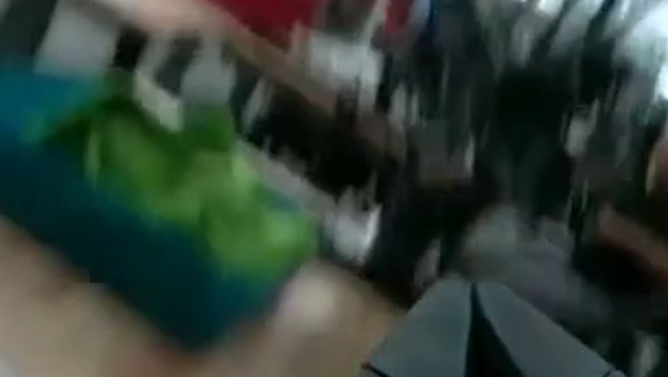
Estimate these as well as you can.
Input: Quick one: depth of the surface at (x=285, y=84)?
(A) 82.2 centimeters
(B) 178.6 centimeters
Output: (B)
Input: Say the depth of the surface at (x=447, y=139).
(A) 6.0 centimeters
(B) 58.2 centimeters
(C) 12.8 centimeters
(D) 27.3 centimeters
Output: (B)
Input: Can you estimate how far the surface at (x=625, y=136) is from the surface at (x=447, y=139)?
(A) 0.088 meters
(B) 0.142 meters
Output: (B)
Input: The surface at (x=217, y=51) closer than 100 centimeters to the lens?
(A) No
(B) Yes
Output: (A)
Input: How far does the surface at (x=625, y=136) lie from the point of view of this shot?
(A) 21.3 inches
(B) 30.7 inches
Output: (A)
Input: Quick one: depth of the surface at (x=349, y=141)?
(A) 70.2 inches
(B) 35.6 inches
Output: (A)
